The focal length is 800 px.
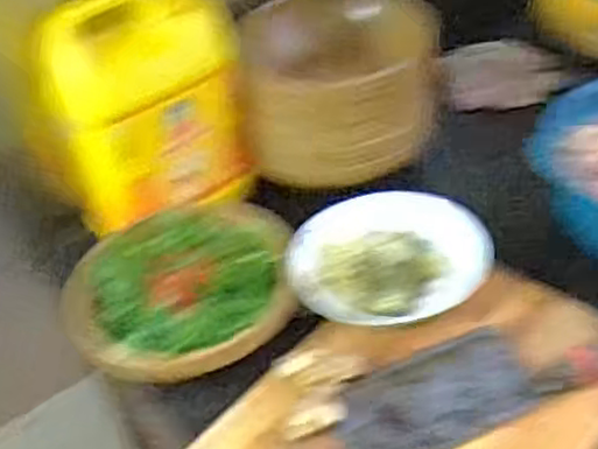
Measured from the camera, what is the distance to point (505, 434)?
673 millimetres

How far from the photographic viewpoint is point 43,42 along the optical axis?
807 millimetres

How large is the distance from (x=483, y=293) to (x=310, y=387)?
0.204 meters

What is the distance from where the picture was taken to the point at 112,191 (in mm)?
886

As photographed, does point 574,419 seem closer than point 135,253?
Yes

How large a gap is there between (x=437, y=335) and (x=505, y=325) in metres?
0.065

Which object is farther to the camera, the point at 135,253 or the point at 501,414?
the point at 135,253

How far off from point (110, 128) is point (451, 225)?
37.2cm

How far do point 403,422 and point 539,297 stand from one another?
0.191m

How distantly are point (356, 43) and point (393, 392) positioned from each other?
16.99 inches

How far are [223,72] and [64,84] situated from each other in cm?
16.7

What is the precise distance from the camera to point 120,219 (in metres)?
0.903

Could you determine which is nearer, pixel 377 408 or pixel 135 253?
pixel 377 408

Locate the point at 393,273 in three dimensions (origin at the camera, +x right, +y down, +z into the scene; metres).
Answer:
(0.095, 0.051, 0.799)

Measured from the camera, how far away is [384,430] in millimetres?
691

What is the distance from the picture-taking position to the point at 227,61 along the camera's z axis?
88.8cm

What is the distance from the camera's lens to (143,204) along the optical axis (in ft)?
2.941

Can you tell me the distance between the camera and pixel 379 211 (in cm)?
83.6

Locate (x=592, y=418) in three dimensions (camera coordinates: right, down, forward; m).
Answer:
(0.250, 0.166, 0.665)

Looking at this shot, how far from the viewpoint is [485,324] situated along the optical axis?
0.760 m

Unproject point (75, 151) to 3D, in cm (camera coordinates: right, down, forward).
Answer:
(-23.9, -7.7, 86.4)
